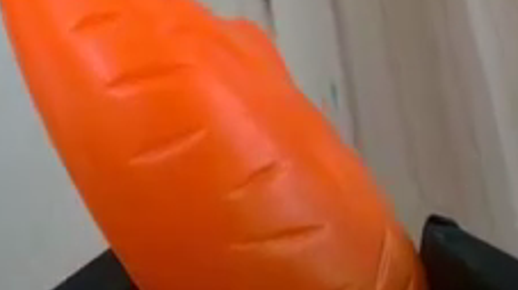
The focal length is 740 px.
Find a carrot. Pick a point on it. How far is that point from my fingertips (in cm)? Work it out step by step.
Where the fingertips would meet: pixel (288, 258), depth ≈ 11.0 cm
Carrot: pixel (240, 211), depth ≈ 8.0 cm
Ahead = object depth − fingertip depth = 8.0 − 11.0 = -3.0 cm
Right of the fingertips ≈ -0.8 cm
Down from the fingertips ≈ -1.0 cm
Distance = √(ahead² + right² + down²) = √((-3.0)² + (-0.8)² + (-1.0)²) = 3.3 cm
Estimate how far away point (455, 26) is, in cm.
18.1
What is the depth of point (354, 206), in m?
0.08
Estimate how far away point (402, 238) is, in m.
0.09
